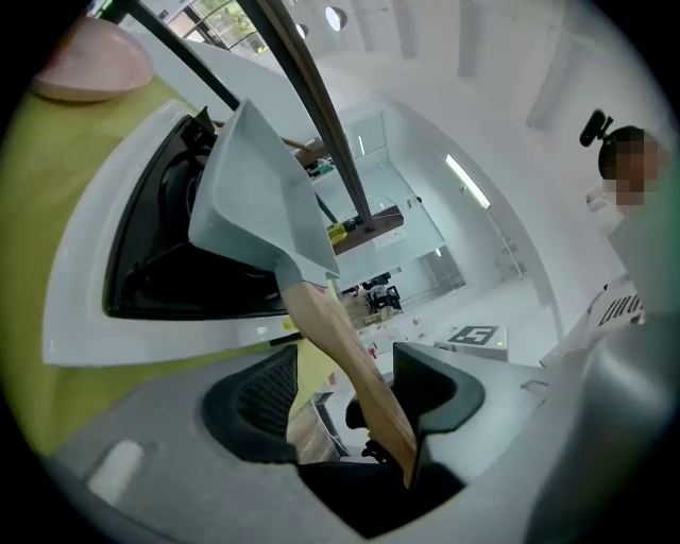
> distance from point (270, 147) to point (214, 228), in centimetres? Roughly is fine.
About 19 centimetres
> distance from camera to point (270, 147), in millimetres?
About 179 millimetres
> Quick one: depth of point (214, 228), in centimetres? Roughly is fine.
About 6 centimetres
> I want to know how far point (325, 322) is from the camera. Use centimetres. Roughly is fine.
About 9 centimetres
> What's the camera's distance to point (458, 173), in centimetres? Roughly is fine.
About 226 centimetres
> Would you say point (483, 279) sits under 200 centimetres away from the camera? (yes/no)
No
